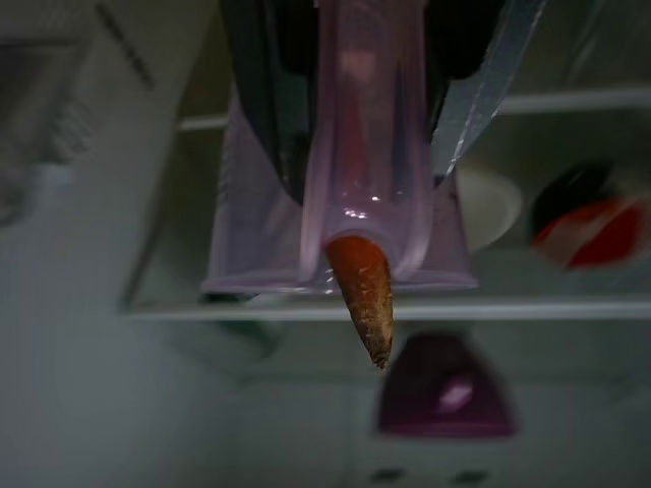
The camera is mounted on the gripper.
- Tell me the actual length of the carrot at (362, 289). Report lengths in meters.
- 0.022 meters
